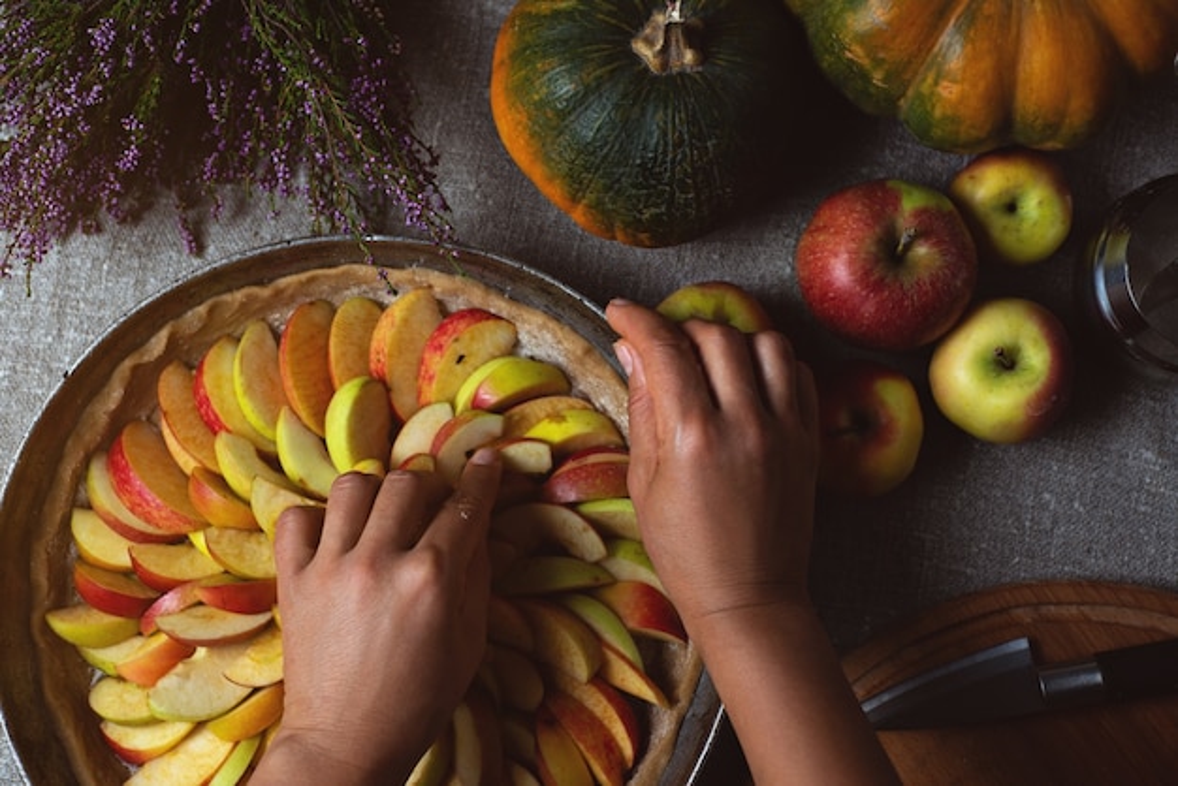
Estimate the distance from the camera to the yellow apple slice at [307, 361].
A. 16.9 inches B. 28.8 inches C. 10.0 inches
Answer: B.
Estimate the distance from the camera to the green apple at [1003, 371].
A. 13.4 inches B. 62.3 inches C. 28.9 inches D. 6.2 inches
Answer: C.
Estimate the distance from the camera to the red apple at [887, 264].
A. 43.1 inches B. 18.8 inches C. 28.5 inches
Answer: C.
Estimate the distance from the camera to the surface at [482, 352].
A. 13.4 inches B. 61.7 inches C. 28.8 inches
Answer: C.
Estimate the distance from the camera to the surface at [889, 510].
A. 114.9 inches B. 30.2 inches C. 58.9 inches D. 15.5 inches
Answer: B.
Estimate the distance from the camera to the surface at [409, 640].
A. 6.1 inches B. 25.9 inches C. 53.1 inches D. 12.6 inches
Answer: B.
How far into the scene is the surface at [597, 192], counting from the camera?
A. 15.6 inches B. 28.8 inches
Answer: B.
